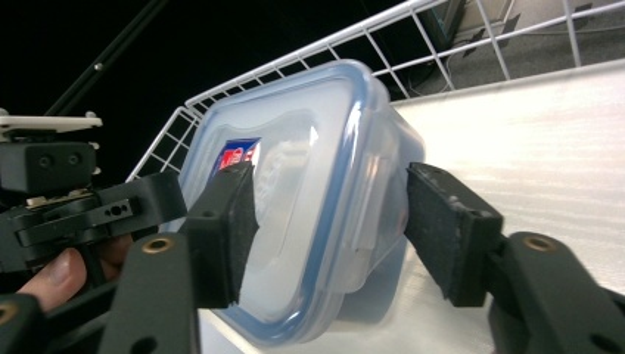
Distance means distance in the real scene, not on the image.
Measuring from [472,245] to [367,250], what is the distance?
0.098 ft

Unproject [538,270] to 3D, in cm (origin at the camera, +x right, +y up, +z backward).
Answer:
(4.3, -1.8, -6.1)

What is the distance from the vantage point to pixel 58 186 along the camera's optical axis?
0.651ft

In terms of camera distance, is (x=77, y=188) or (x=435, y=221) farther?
(x=77, y=188)

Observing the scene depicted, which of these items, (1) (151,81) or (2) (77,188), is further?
(1) (151,81)

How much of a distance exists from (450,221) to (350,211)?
0.03 meters

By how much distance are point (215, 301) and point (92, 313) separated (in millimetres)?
25

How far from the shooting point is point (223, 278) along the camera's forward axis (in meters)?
0.08

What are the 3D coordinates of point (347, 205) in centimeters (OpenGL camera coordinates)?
(1.0, -0.8, -9.2)

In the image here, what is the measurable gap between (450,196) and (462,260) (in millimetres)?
16

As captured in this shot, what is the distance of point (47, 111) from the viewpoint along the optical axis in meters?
0.91

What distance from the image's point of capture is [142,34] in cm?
106.2

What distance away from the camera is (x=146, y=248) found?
0.07 metres

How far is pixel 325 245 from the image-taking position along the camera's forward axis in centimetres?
9.3

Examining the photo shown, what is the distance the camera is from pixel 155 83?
43.61 inches

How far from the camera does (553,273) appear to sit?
0.06 meters

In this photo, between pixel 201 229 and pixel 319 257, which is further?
pixel 319 257
